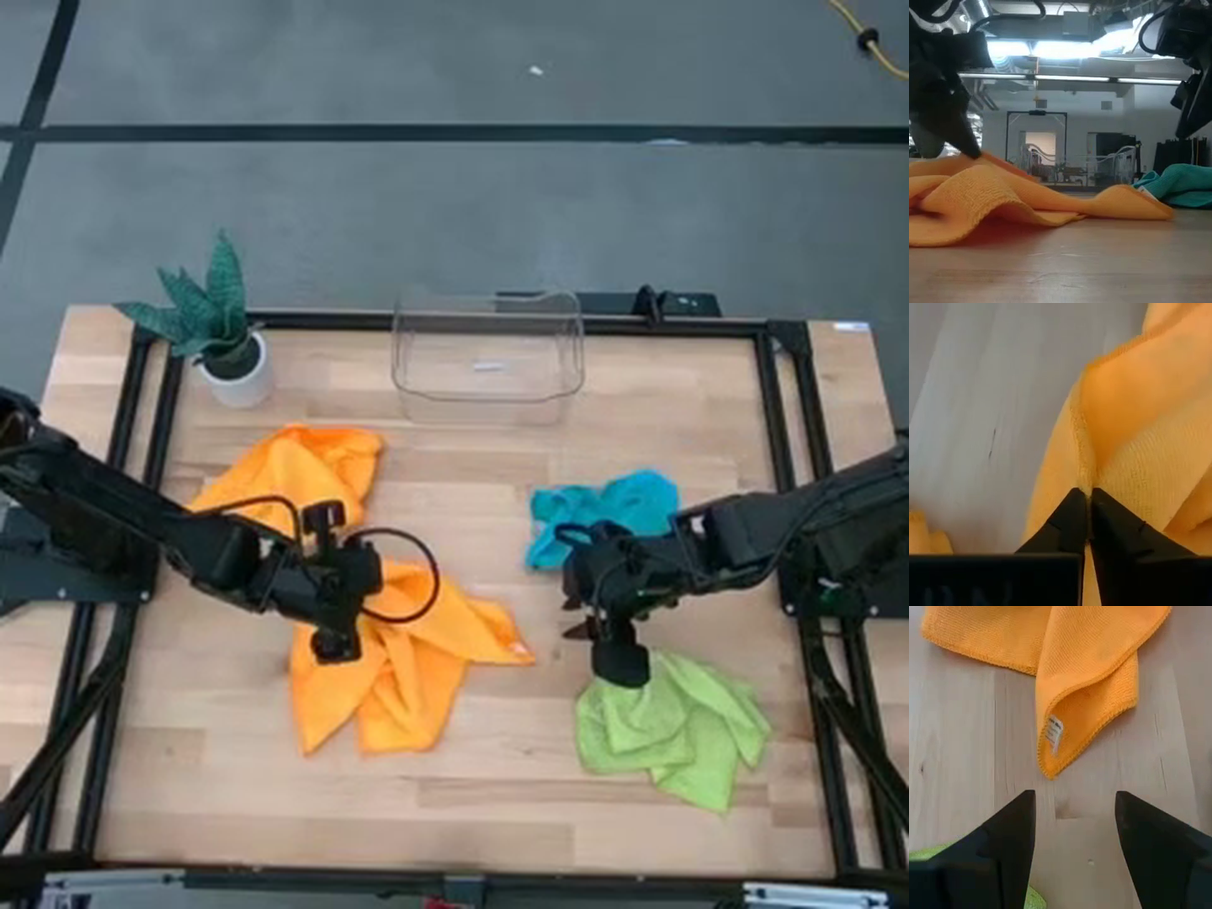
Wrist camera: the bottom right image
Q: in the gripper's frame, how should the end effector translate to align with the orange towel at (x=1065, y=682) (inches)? Left: 0.2 inches; up: 1.5 inches
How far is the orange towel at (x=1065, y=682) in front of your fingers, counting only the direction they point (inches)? Roughly 4.1 inches
